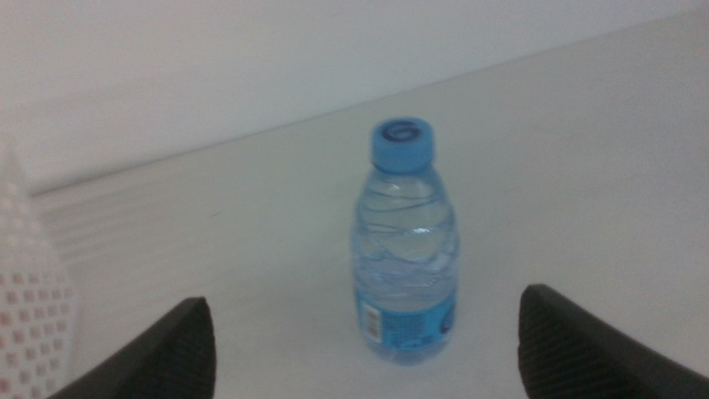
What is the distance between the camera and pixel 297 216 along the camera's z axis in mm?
490

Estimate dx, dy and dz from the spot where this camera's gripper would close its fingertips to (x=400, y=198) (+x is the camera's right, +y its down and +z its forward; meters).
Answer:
(0.019, -0.031, 0.134)

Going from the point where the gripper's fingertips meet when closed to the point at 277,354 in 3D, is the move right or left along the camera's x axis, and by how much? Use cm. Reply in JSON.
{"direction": "left", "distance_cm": 5.9}

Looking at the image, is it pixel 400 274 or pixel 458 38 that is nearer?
pixel 400 274

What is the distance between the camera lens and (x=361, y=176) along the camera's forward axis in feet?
1.735

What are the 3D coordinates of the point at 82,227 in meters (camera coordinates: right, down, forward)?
(-0.275, 0.029, 0.510)

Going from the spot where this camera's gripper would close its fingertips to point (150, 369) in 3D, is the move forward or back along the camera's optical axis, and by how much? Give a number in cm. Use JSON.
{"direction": "back", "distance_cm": 3.4}

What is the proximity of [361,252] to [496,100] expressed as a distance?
0.402 metres

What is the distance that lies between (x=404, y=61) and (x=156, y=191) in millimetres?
311

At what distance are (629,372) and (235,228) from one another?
0.434 m

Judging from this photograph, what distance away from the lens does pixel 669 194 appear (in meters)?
0.457

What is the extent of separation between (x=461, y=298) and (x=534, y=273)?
0.211ft

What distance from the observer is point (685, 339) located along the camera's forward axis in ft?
1.101

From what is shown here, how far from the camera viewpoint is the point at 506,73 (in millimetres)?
656

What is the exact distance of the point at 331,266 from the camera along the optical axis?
43.0 centimetres

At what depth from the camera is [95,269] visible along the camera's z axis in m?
0.457

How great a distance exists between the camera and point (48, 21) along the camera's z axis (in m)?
0.434

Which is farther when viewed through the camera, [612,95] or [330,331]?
[612,95]

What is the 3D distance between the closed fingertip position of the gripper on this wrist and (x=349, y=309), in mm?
276

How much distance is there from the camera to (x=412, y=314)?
288 millimetres

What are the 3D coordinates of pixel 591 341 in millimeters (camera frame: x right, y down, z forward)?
(42, 25, 89)

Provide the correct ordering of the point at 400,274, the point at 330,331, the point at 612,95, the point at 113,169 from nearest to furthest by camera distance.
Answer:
the point at 400,274 → the point at 330,331 → the point at 113,169 → the point at 612,95

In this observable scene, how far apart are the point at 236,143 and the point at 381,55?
189 millimetres

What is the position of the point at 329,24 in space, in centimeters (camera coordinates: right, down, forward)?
(-2.6, -18.1, 52.0)

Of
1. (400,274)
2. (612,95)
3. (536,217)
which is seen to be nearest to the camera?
(400,274)

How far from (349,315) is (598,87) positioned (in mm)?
455

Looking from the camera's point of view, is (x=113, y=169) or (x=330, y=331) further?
(x=113, y=169)
